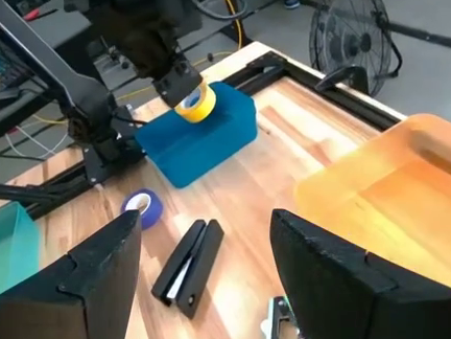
If the gripper moved a little to the right in this view, would it get closer to the blue roll near (143, 201)?
(a) no
(b) yes
Answer: a
If the photo were mistakenly rotated 180 degrees and then flipped left-to-right, which side of centre would the blue roll near (143, 201) be on, left or right?
(a) right
(b) left
Answer: b
